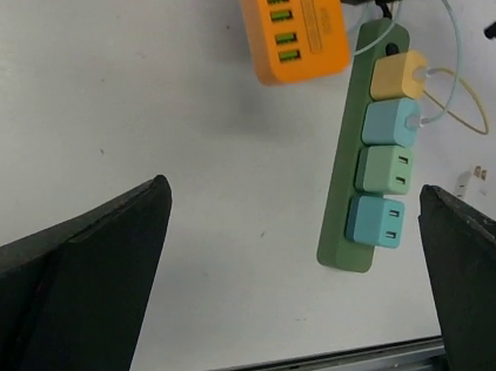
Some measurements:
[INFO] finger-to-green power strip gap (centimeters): 27.8
